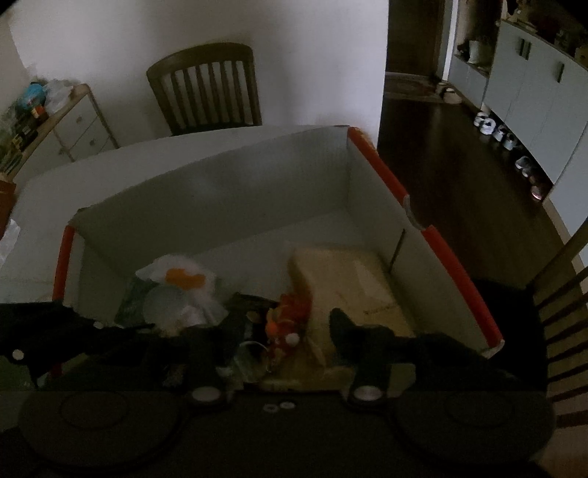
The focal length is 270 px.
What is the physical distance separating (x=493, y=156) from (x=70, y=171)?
224.1 centimetres

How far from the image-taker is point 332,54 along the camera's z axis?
2.740ft

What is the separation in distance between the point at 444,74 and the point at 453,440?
2.96 metres

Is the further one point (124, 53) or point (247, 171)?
point (124, 53)

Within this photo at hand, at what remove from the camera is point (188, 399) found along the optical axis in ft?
0.17

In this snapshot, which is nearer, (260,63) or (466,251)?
(260,63)

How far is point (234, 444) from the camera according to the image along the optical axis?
41mm

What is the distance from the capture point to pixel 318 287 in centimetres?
18.9

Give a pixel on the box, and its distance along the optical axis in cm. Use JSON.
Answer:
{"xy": [221, 195], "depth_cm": 23.7}

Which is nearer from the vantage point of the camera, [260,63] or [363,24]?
[363,24]

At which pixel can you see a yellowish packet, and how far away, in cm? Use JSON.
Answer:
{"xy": [349, 279], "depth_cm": 20.0}

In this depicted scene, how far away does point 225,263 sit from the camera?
0.904 feet

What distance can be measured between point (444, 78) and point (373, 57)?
1879mm

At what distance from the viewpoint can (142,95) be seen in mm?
921

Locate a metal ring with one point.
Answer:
[254, 353]

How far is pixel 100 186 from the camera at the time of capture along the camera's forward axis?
1.265 ft

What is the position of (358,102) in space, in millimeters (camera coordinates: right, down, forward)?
(299, -637, 1020)

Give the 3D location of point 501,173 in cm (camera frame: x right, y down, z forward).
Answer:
(141.9, -52.3, 135.9)

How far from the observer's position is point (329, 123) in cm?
111.3

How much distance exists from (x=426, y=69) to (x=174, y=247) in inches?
117.44
